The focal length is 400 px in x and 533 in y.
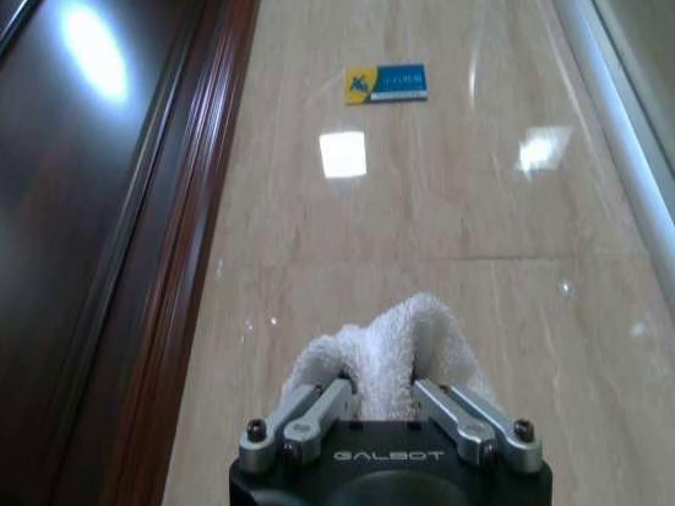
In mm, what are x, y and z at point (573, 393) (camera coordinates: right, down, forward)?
(202, 90, 331)

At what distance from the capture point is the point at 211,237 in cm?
45.6

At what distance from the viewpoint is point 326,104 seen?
1.764 ft

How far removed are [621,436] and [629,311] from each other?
0.305 feet

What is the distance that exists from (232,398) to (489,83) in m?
0.431

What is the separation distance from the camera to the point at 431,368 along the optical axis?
182mm

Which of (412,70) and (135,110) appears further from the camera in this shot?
(135,110)

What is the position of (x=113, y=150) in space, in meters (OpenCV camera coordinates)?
(-0.390, -0.135, 0.706)

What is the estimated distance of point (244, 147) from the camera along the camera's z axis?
0.520m

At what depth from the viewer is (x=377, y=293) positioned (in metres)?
0.397

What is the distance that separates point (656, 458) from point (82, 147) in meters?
0.854

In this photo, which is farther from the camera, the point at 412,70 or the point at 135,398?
the point at 412,70

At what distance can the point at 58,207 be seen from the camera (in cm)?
65.1

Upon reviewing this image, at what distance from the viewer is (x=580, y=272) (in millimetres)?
380

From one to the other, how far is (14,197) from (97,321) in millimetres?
282

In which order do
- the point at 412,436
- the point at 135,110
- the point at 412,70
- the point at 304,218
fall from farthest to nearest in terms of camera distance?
the point at 135,110
the point at 412,70
the point at 304,218
the point at 412,436

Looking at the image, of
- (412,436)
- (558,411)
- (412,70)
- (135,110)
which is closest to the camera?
(412,436)

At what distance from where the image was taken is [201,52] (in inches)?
32.59

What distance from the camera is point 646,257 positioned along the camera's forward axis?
0.378 m

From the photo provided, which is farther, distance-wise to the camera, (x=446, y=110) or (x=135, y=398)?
(x=446, y=110)

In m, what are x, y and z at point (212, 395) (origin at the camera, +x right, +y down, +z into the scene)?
(-0.115, 0.098, 0.372)

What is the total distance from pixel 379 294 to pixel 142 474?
0.776 feet

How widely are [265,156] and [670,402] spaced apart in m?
0.454
